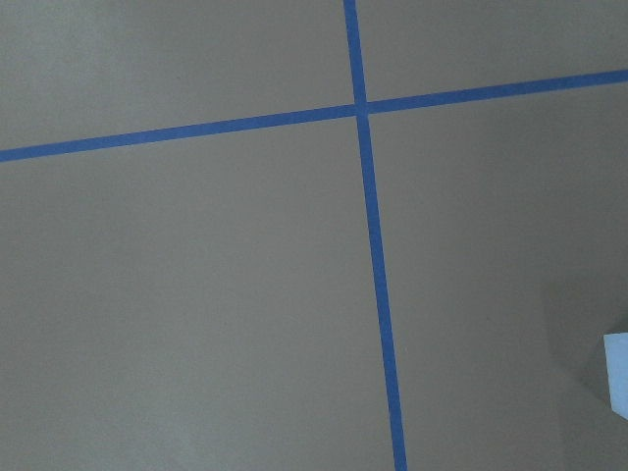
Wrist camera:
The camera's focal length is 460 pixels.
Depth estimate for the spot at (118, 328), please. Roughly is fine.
From where the picture was taken, the spot at (118, 328) is about 40 cm away.
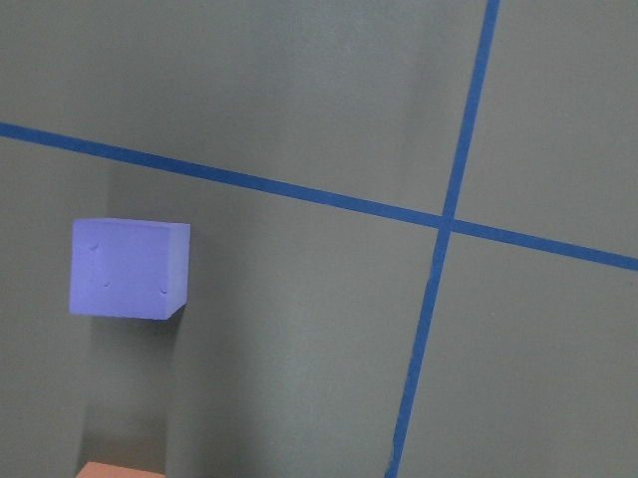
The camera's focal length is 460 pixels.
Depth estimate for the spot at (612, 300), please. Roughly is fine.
From where the picture was taken, the spot at (612, 300) is about 39 cm away.
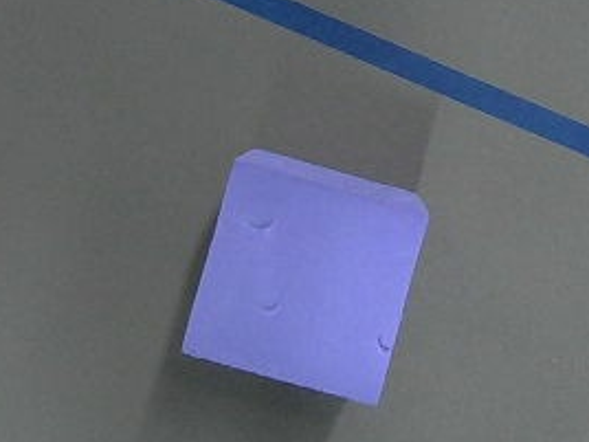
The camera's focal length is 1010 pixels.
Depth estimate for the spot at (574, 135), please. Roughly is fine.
From where the picture was taken, the spot at (574, 135) is about 36 cm away.
